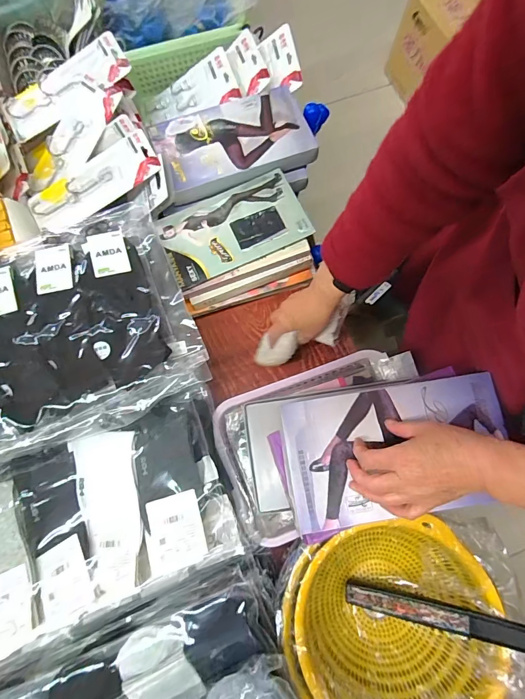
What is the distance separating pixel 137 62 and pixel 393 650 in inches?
44.48

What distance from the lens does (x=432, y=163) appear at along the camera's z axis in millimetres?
320

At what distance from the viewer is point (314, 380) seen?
605 mm

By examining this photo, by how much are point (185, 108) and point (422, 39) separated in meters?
1.014

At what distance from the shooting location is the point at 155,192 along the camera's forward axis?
0.631m

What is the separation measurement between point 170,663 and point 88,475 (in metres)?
0.247

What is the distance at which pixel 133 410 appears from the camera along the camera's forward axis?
51.2cm

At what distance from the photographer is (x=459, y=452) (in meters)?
0.371

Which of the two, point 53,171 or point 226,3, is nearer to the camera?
point 53,171

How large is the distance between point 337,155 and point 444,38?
0.470 m

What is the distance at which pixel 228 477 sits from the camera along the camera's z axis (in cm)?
56.0

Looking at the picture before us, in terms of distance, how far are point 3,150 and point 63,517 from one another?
0.616 m

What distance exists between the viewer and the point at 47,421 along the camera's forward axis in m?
0.497

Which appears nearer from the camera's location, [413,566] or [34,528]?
[34,528]

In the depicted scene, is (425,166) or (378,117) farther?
(378,117)

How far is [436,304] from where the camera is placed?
0.611 metres

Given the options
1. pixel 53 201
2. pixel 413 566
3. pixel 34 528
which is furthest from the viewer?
pixel 53 201

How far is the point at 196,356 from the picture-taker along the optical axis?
0.539 metres

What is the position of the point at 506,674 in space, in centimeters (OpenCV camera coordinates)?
(28.2, 37.5, 43.2)

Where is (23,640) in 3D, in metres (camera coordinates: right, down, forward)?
(-0.289, 0.352, 0.453)

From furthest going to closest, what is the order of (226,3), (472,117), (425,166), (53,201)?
(226,3) > (53,201) > (425,166) > (472,117)

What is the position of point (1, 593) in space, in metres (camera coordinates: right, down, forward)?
(-0.330, 0.308, 0.472)

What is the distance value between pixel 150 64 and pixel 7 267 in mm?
534
